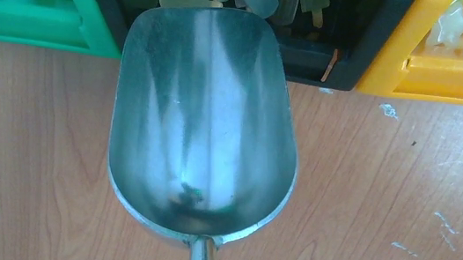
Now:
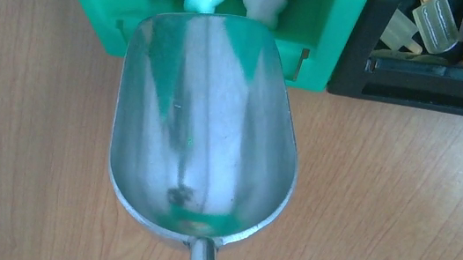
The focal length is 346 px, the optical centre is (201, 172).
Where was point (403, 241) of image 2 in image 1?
[327, 222]
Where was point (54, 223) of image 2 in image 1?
[1, 228]
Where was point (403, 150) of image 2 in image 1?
[316, 137]
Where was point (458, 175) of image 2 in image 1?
[369, 158]
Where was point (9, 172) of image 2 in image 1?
out of view
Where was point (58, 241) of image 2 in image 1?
[8, 246]
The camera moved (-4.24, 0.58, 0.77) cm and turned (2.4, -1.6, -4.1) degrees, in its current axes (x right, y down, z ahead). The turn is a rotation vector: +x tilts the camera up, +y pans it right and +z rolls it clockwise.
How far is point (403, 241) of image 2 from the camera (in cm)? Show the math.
Match in image 1: (327, 222)
Lens distortion: small
Without the rotation = (327, 222) rotated by (-2.4, 1.6, 4.1) degrees = (335, 247)
Shift in x = 335 - 403 = -68 px
Pixels from centre = 335 - 201 = 134 px
Depth = (focal length * move right - pixels from centre * move ahead) / shift = (346 * (-4.24) - 134 * 0.77) / (-68) = (-1467.04 - 103.18) / (-68) = -1570.22 / (-68) = 23.1 cm
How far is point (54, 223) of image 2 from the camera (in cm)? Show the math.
Match in image 1: (1, 228)
Lens distortion: small
Without the rotation = (1, 228) rotated by (-2.4, 1.6, 4.1) degrees = (8, 228)
Shift in x = 8 - 54 = -46 px
Pixels from centre = 8 - 201 = -193 px
Depth = (focal length * move right - pixels from centre * move ahead) / shift = (346 * (-4.24) - (-193) * 0.77) / (-46) = (-1467.04 - (-148.61)) / (-46) = -1318.43 / (-46) = 28.7 cm
